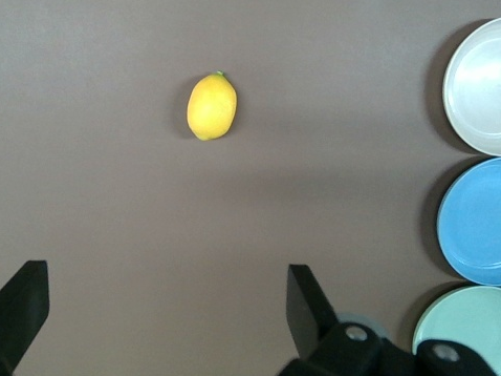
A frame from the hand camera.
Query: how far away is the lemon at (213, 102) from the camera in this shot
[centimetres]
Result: Depth: 51.6 cm.
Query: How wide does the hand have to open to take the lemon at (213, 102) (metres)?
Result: Around 0.060 m across.
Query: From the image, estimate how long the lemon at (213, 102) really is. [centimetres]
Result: Best guess, 9.0 cm.
